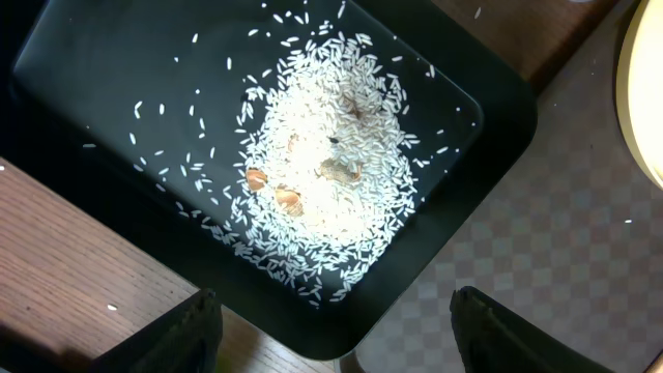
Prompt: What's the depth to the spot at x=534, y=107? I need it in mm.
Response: 161 millimeters.

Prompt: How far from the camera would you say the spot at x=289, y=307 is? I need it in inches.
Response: 8.4 inches.

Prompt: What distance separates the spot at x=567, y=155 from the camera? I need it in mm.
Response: 204 millimeters.

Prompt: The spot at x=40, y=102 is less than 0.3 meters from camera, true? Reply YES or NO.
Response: YES.

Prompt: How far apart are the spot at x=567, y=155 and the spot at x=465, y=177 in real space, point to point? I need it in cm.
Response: 6.8 centimeters.

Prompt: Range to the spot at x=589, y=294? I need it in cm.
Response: 22.1 centimeters.

